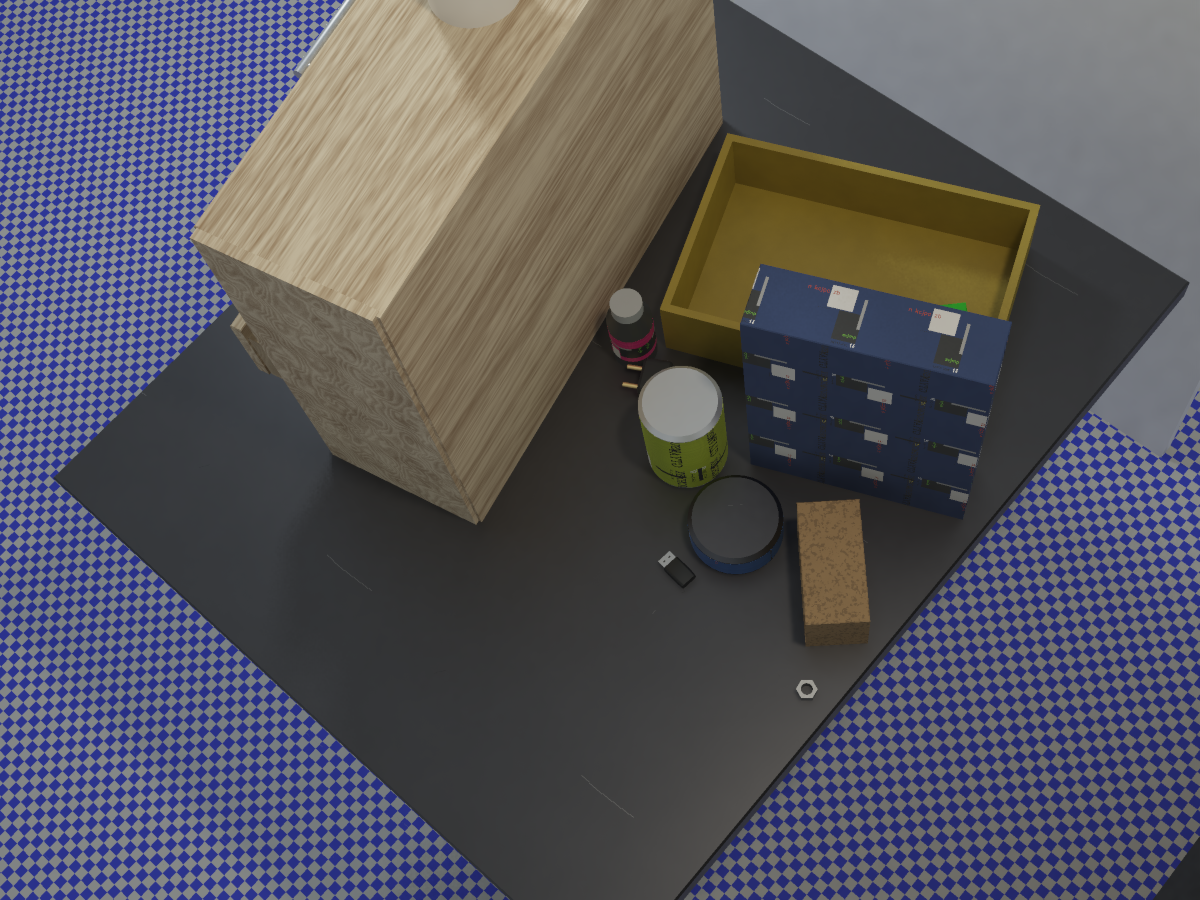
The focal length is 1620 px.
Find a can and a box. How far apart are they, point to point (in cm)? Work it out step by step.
Can: pixel (683, 426), depth ≈ 139.0 cm
Box: pixel (833, 573), depth ≈ 137.0 cm
Offset in the image plane ≈ 17.7 cm
Depth offset = 139.0 − 137.0 = 2.0 cm
Straight-line distance = √(offset in the image plane² + depth offset²) = √(17.7² + 2.0²) = 17.8 cm
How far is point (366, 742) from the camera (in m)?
1.42
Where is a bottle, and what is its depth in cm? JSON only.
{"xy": [631, 328], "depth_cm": 147.8}
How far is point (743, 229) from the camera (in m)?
1.59
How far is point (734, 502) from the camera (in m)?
1.44
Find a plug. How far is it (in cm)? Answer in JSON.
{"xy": [677, 570], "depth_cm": 144.5}
